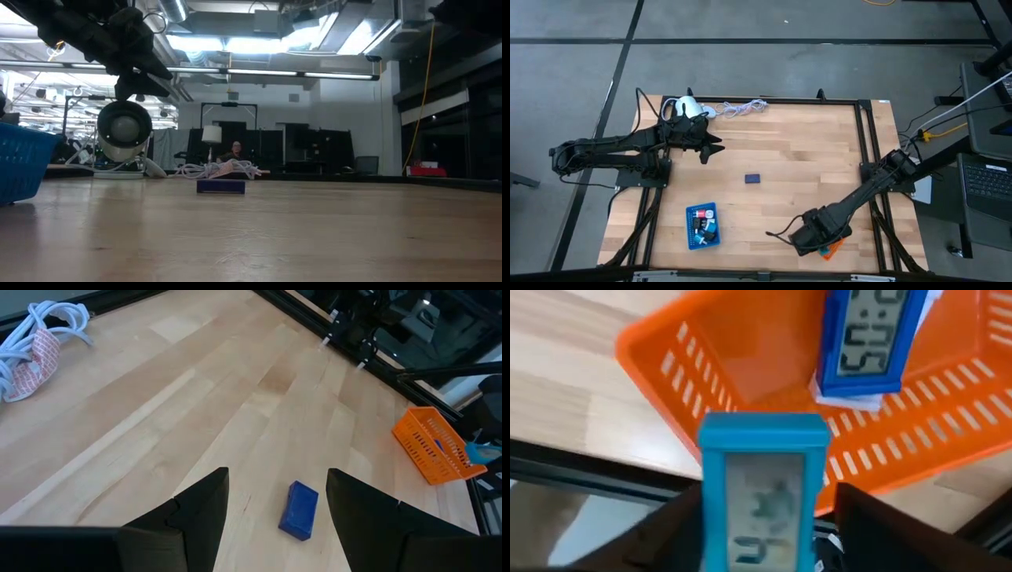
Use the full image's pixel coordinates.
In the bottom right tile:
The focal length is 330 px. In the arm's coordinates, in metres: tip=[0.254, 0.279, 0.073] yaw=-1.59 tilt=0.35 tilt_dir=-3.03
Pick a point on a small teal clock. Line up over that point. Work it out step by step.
Small teal clock: pixel (763, 513)
Going straight down, the gripper lands at: (775, 497)
Gap right in the image: about -0.005 m
Gap up in the image: about 0.008 m (measured parallel to the ground, though from here the point appears below the landing spot)
Image right, in the arm's axes = (cos(yaw), sin(yaw)) = (cos(-1.59), sin(-1.59)) = (-0.019, -1.000)
Image up, in the arm's axes = (-sin(yaw), cos(yaw)) = (1.000, -0.019)
Move = gap right * image right + gap up * image up = -0.005 * (-0.019, -1.000) + 0.008 * (1.000, -0.019) = (0.008, 0.005) m
New position = tip + move = (0.254, 0.279) + (0.008, 0.005) = (0.262, 0.284) m
Distance to move = sqrt(0.008^2 + 0.005^2) = 0.009 m
Lined up before moving (within 0.02 m)? 0.009 < 0.02, so yes
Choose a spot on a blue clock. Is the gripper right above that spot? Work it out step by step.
Blue clock: pixel (879, 320)
Going straight down, the gripper lands at: (775, 497)
Gap right in the image: about 0.048 m
Gap up in the image: about 0.034 m
Image right, in the arm's axes = (cos(yaw), sin(yaw)) = (cos(-1.59), sin(-1.59)) = (-0.019, -1.000)
Image up, in the arm's axes = (-sin(yaw), cos(yaw)) = (1.000, -0.019)
Move = gap right * image right + gap up * image up = 0.048 * (-0.019, -1.000) + 0.034 * (1.000, -0.019) = (0.033, -0.049) m
New position = tip + move = (0.254, 0.279) + (0.033, -0.049) = (0.287, 0.230) m
Distance to move = sqrt(0.033^2 + (-0.049)^2) = 0.059 m
Lined up (within 0.02 m)? 0.059 >= 0.02, so no
